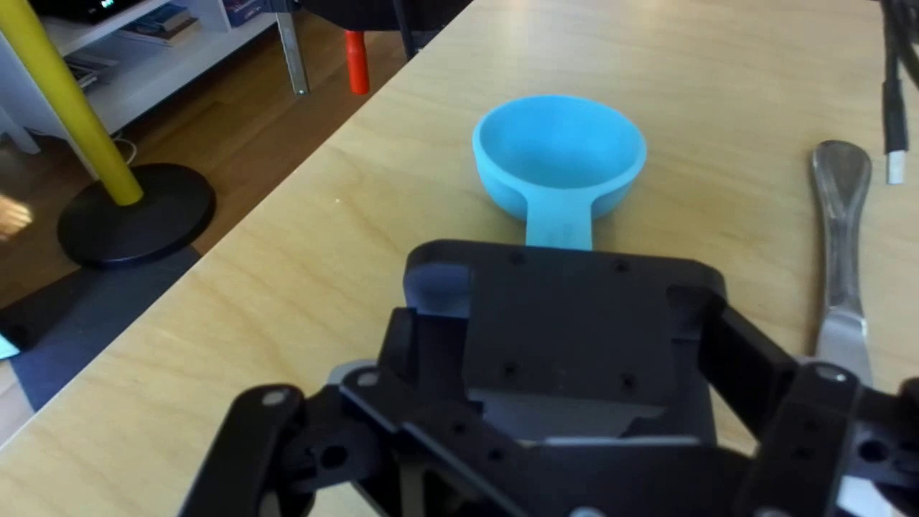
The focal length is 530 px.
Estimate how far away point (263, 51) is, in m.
1.812
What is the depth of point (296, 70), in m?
0.596
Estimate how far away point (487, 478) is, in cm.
8.0
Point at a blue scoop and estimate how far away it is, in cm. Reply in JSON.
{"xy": [560, 149], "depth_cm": 24.2}
